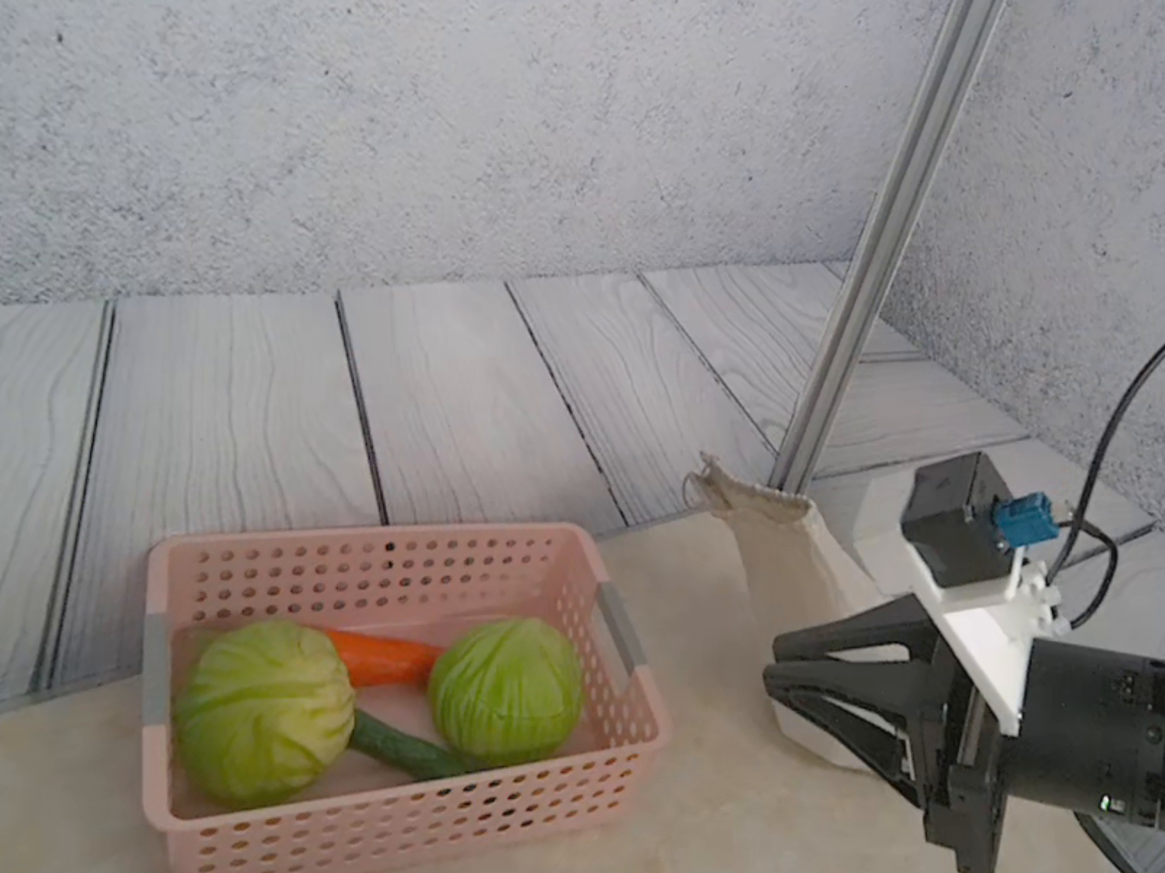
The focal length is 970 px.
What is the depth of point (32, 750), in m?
0.556
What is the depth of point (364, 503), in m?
0.708
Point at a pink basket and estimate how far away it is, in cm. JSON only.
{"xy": [415, 583], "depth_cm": 70.6}
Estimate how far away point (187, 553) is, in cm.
60.6
